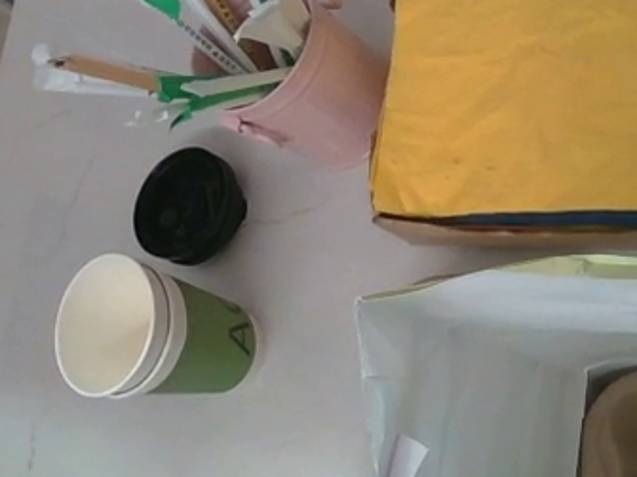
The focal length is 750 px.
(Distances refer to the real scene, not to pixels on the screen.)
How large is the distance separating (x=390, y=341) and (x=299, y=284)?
0.339 m

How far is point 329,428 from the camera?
0.490 m

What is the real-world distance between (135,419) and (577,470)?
1.148 ft

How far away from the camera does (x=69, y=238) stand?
0.689 meters

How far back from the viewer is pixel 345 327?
0.502 metres

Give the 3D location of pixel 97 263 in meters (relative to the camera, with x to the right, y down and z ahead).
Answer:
(-0.139, 0.016, 0.463)

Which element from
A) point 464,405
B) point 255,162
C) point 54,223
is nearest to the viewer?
point 464,405

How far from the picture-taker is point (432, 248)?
0.481 metres

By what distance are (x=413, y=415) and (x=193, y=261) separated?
1.219 ft

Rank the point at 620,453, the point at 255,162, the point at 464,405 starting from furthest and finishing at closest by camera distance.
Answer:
1. the point at 255,162
2. the point at 620,453
3. the point at 464,405

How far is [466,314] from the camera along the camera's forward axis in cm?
21.1

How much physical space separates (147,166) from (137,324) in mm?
237

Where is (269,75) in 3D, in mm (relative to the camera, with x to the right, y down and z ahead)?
(-29, -93, 424)

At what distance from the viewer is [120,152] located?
2.226 feet

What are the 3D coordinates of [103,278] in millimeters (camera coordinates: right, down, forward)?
(-136, 25, 466)

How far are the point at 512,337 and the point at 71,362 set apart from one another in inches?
11.98

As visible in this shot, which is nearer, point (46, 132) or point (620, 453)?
point (620, 453)

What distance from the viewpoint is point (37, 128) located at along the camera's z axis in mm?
765

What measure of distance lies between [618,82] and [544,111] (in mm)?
38

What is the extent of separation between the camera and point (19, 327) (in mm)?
699

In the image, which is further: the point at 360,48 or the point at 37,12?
the point at 37,12

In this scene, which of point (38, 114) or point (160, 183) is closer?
point (160, 183)

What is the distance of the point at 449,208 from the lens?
428 mm
